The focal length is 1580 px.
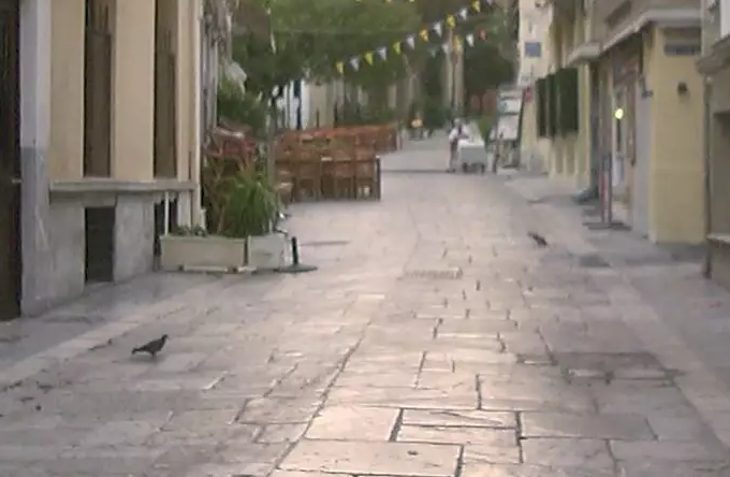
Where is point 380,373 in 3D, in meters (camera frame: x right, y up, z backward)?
(0.11, -0.96, -11.40)

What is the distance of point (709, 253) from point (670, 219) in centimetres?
481

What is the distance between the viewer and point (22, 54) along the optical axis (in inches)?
590

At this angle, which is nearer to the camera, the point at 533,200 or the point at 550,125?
the point at 533,200

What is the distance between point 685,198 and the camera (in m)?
22.8

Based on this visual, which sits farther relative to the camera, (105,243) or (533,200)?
(533,200)

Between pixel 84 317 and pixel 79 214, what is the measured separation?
195cm

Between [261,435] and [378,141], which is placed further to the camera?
[378,141]

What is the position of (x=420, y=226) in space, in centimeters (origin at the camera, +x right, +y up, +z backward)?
(94, 22, -2700)

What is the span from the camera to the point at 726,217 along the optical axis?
690 inches

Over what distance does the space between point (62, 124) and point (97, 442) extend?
24.8ft

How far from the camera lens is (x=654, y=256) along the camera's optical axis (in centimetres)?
2102

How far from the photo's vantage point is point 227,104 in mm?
35995

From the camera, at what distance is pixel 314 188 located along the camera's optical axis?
118 ft

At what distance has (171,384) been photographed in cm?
1108

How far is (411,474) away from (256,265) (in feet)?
37.3

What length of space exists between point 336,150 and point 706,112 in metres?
18.4

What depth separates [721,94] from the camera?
1659cm

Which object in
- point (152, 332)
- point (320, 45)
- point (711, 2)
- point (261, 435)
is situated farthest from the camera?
point (320, 45)

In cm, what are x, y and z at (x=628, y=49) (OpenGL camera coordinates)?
(423, 303, -2536)

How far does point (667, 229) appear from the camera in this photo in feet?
75.3

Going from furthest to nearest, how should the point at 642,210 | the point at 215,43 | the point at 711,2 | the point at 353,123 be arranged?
the point at 353,123
the point at 215,43
the point at 642,210
the point at 711,2

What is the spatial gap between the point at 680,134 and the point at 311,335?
35.2 feet
